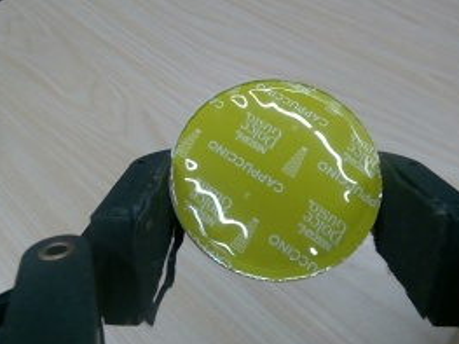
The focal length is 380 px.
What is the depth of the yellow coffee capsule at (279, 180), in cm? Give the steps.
True span: about 4.9 cm
Endpoints: (171, 180), (381, 180)
Span in pixels = 381 - 171 = 210 px
Distance from the camera = focal length * true span / span in pixels = 380 * 4.9 / 210 = 8.9 cm
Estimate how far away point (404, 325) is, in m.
0.19
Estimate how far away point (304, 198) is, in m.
0.09
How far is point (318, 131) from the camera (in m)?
0.09
